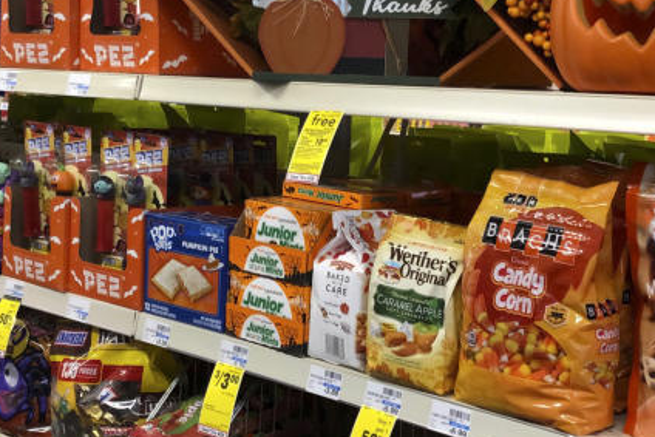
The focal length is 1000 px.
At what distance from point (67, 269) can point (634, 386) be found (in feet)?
3.73

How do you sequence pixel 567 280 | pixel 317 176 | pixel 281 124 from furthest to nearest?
pixel 281 124, pixel 317 176, pixel 567 280

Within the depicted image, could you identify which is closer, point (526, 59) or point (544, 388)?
point (544, 388)

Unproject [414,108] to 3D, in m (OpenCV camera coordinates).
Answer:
(0.12, -0.15, 1.38)

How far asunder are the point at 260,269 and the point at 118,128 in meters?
0.57

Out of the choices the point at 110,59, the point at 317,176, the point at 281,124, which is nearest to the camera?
the point at 317,176

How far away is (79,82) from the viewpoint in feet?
6.05

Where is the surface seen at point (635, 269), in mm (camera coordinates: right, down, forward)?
(381, 62, 1281)

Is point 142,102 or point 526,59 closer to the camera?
point 526,59

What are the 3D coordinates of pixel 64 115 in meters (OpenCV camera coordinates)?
(-0.71, -0.28, 2.64)

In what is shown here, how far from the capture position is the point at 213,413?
166 centimetres

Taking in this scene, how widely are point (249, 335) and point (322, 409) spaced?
499mm

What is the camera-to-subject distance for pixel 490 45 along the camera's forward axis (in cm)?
150

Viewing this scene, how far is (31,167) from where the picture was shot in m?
2.05

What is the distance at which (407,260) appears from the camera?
1.43 metres

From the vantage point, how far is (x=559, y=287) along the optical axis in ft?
4.21

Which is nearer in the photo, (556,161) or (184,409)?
(556,161)

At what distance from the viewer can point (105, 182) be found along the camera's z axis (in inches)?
74.9

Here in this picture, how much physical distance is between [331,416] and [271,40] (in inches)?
34.4

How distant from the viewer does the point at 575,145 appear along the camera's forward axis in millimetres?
1962

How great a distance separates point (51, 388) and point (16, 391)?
99 millimetres

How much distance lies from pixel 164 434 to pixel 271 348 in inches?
13.3

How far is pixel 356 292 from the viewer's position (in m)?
1.49
